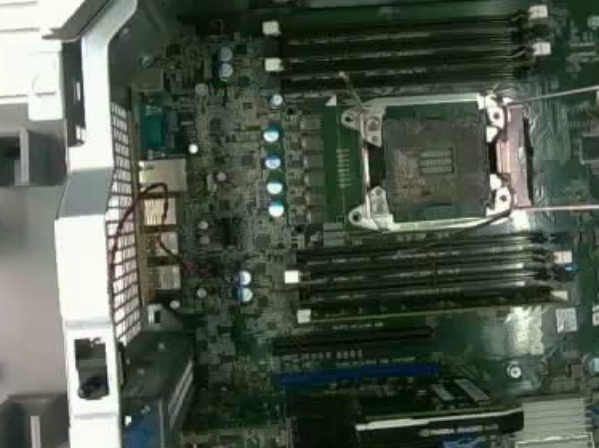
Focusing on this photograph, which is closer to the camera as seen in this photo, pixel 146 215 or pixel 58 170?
pixel 146 215

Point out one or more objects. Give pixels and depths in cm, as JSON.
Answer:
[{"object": "green motherboard", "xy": [253, 237], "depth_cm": 35.8}]

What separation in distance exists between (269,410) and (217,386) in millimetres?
35

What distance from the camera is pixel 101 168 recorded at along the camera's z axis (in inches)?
8.62

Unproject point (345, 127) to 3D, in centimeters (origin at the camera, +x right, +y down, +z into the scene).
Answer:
(2.6, -5.5, 35.9)

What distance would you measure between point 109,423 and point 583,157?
11.56 inches

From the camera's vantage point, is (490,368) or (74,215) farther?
(490,368)

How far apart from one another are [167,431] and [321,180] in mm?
159

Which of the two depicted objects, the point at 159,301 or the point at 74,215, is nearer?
the point at 74,215

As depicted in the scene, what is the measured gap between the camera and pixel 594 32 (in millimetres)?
364

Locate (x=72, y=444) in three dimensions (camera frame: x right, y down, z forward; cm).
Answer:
(-7.3, 7.1, 20.7)

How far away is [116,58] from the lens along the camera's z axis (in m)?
0.24

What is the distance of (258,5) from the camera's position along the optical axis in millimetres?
344

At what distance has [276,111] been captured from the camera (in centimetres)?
35.6

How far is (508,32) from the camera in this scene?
35.8 cm

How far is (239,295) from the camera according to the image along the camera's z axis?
0.35 m

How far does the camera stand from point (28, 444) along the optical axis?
35.2 cm

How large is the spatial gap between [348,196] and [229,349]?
10.9 cm
